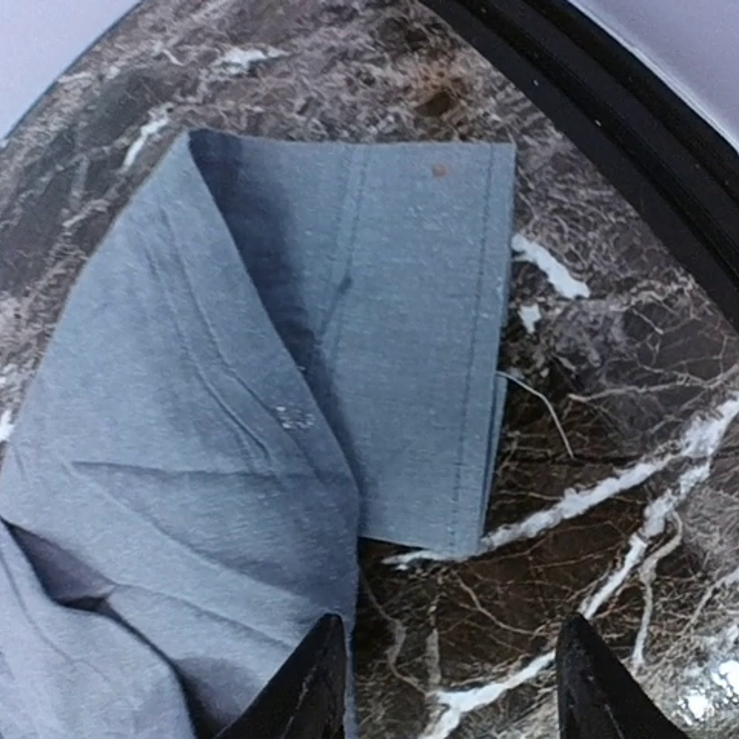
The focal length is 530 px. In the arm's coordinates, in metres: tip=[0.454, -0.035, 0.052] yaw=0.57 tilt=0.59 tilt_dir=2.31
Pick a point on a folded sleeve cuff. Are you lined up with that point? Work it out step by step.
Folded sleeve cuff: pixel (371, 354)
Spot straight below the gripper: (469, 583)
Gap right in the image ~ -0.027 m
Gap up in the image ~ 0.062 m
Image right, in the arm's axes = (cos(yaw), sin(yaw)) = (cos(0.57), sin(0.57)) = (0.842, 0.540)
Image up, in the arm's axes = (-sin(yaw), cos(yaw)) = (-0.540, 0.842)
Move = gap right * image right + gap up * image up = -0.027 * (0.842, 0.540) + 0.062 * (-0.540, 0.842) = (-0.056, 0.038) m
Goal = tip + move = (0.454, -0.035) + (-0.056, 0.038) = (0.398, 0.003) m
Length of the move = sqrt((-0.056)**2 + 0.038**2) = 0.068 m
Lined up (within 0.02 m)? 0.068 >= 0.02, so no
